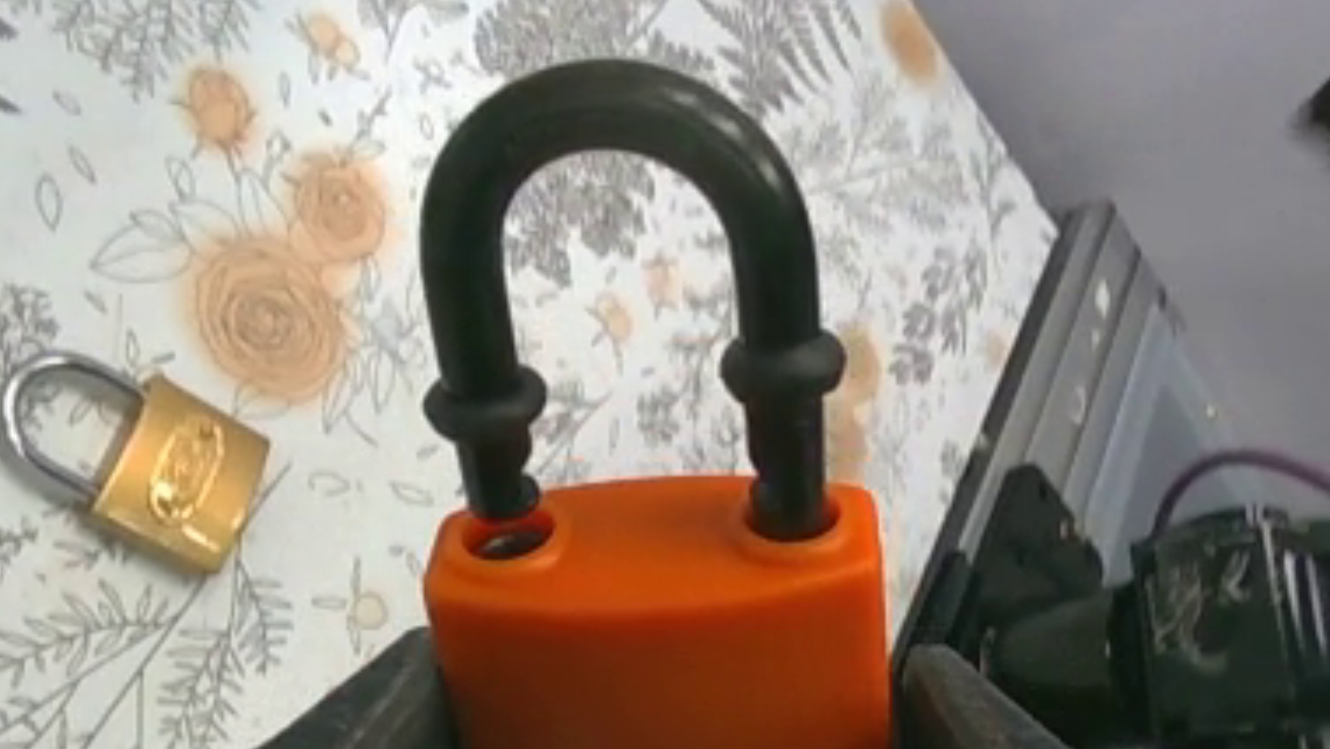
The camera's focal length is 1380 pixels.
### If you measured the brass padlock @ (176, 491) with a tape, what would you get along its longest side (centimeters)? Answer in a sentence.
Taking its longest dimension, the brass padlock @ (176, 491) measures about 5.8 cm.

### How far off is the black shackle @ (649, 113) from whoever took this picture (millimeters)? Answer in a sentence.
The black shackle @ (649, 113) lies at roughly 102 mm from the camera.

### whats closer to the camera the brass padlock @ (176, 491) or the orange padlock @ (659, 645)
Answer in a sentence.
From the camera's viewpoint, the closer of the brass padlock @ (176, 491) and the orange padlock @ (659, 645) is the orange padlock.

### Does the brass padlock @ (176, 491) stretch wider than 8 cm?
no

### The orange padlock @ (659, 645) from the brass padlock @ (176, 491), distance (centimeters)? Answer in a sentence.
Measured in 3D, the distance from the orange padlock @ (659, 645) to the brass padlock @ (176, 491) is 21.6 cm.

